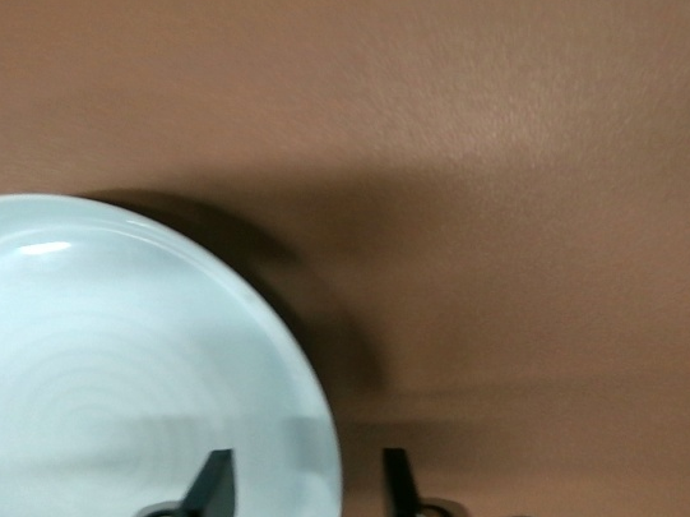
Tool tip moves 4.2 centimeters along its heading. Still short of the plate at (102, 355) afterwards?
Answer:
Nope
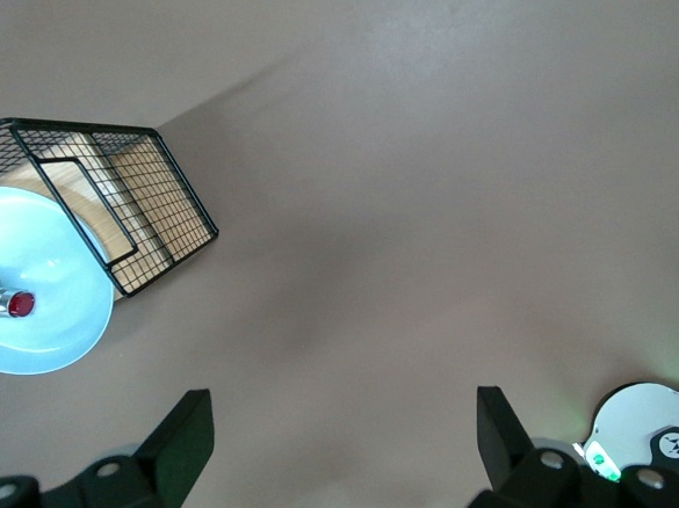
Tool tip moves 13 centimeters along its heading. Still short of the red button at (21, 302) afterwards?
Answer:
Yep
